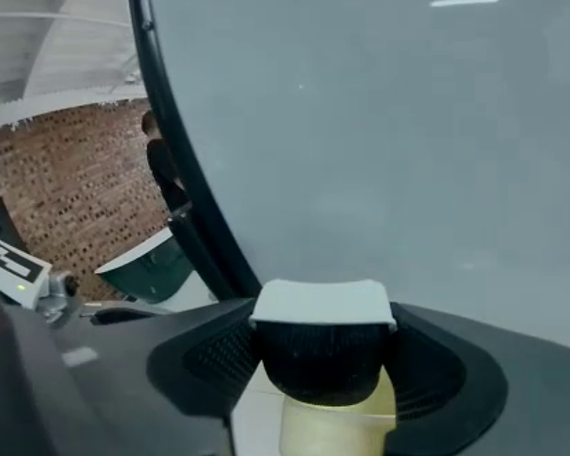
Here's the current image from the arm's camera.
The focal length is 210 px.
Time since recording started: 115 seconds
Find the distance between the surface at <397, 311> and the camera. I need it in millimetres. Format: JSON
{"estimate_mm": 74}

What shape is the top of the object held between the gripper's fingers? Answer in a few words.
Roughly rectangular, with rounded corners

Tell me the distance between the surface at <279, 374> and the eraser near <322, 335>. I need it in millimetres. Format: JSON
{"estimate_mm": 32}

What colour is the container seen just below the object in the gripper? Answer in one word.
Yellow

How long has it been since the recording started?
It has been 115 seconds since the recording started.

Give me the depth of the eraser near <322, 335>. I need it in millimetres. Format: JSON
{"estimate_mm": 76}

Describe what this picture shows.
A gripper holds an object with a white top and a dark lower part in front of a large pale board, with a brick wall in the background.

